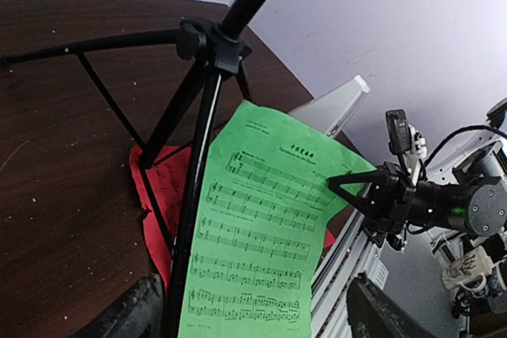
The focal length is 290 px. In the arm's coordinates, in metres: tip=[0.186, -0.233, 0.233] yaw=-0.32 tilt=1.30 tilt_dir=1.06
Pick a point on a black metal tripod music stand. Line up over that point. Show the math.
Black metal tripod music stand: at (219, 51)
Where the gripper would land: (125, 336)
Gap right in the image ≈ -0.026 m, after correcting for the viewing angle (in raw pixels, the point is right of the landing spot)
Gap up in the image ≈ 0.167 m
Image right, in the arm's axes = (cos(yaw), sin(yaw)) = (cos(-0.32), sin(-0.32)) = (0.949, -0.315)
Image up, in the arm's axes = (-sin(yaw), cos(yaw)) = (0.315, 0.949)
Move = gap right × image right + gap up × image up = -0.026 × (0.949, -0.315) + 0.167 × (0.315, 0.949) = (0.028, 0.167) m
New position = tip + move = (0.186, -0.233) + (0.028, 0.167) = (0.214, -0.066) m
Distance to move = √(0.028² + 0.167²) = 0.169 m
Lined up before the move (within 0.02 m)? 0.169 ≥ 0.02, so no
